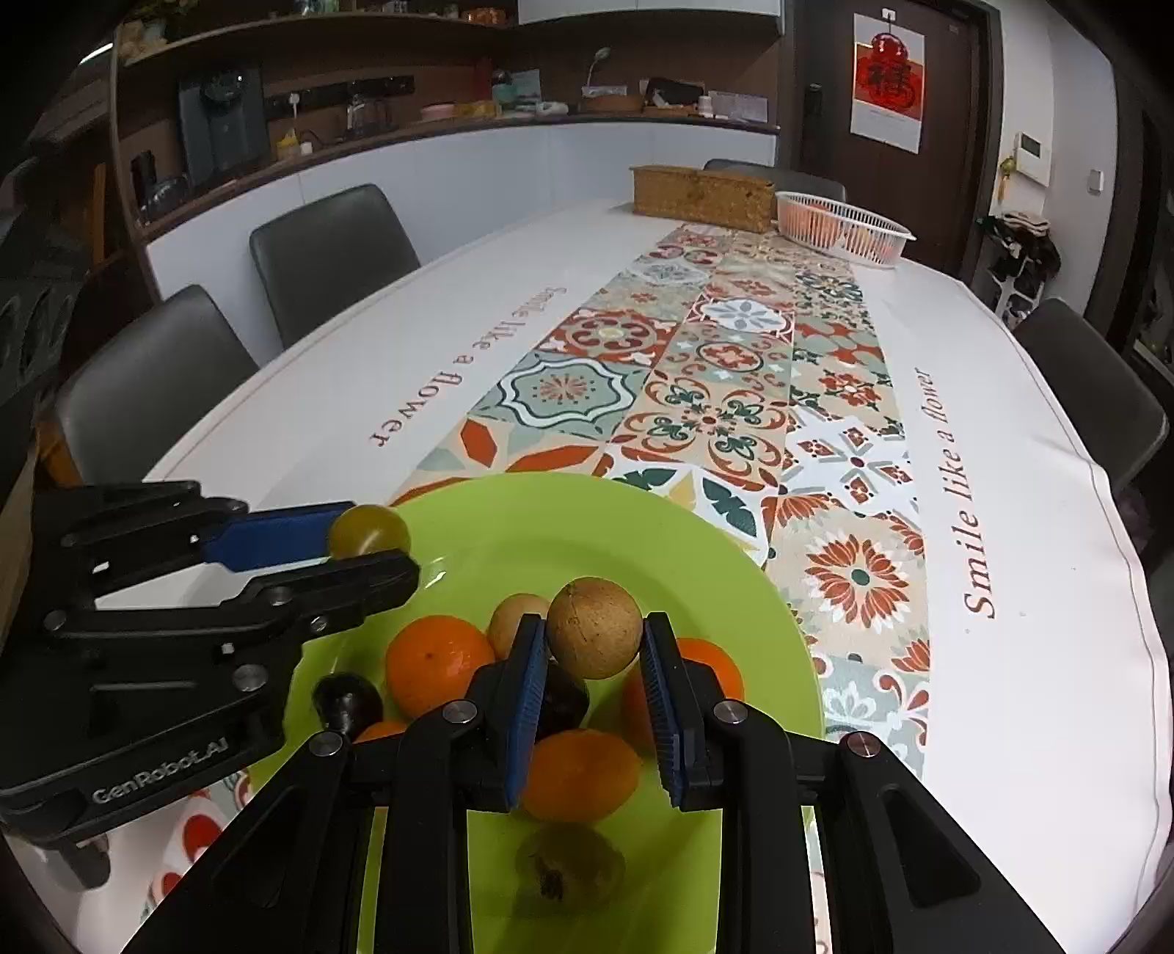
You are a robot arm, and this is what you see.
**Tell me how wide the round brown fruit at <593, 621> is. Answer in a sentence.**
It's about 2.4 cm across.

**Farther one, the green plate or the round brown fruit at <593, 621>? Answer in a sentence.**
The green plate is more distant.

